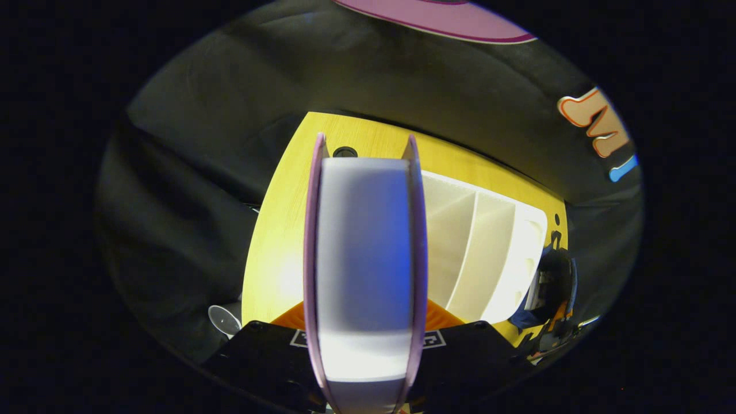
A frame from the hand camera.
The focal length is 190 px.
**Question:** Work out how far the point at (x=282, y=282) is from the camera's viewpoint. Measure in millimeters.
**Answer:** 319

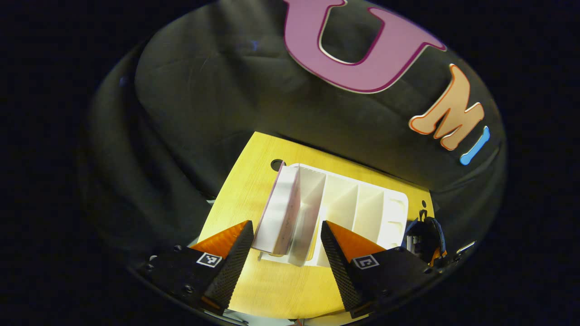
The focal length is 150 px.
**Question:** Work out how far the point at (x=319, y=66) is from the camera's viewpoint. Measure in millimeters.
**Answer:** 235

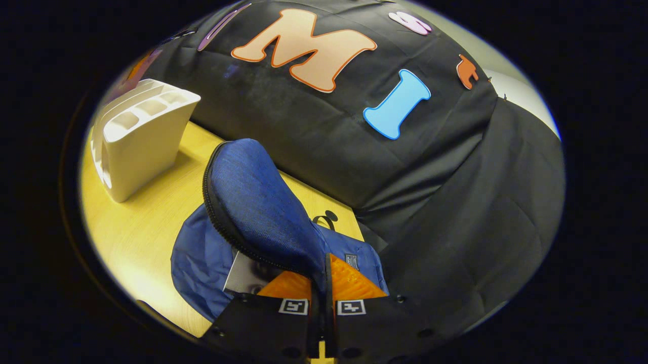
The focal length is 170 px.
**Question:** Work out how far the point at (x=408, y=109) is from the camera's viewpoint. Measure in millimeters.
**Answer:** 389

